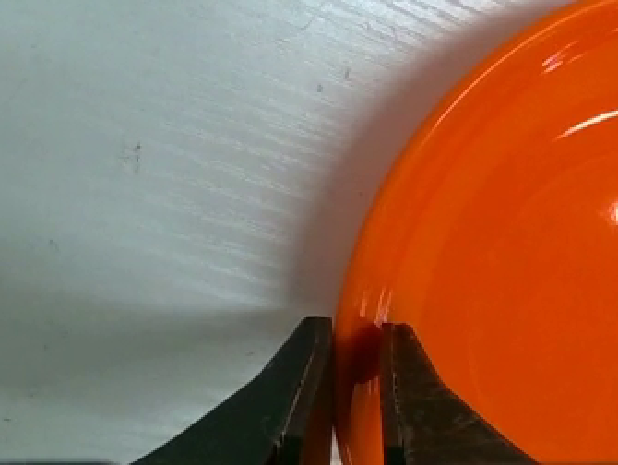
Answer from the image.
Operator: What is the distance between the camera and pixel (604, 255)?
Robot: about 6.5 inches
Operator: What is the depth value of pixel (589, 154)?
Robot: about 6.2 inches
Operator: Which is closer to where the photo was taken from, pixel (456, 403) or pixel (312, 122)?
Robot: pixel (456, 403)
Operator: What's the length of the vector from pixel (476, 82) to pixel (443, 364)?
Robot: about 2.5 inches
